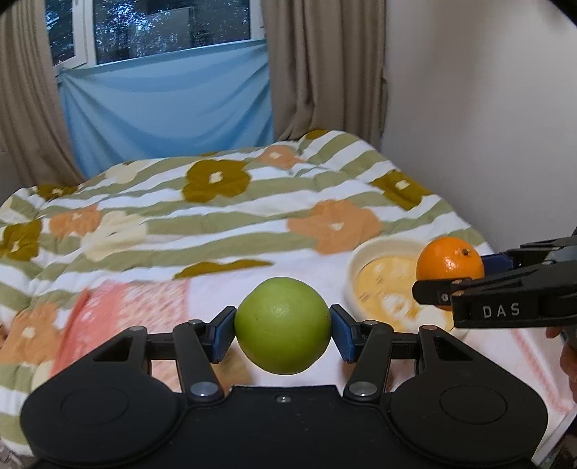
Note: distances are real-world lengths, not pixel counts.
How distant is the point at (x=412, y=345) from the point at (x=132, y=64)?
I'd say 1559 mm.
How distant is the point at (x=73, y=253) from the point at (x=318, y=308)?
I'd say 915 mm.
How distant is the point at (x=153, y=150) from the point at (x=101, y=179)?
I'd say 348 mm.
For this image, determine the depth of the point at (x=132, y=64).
I'd estimate 965 mm.
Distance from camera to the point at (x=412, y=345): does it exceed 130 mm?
No
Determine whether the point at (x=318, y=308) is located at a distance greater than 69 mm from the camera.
Yes
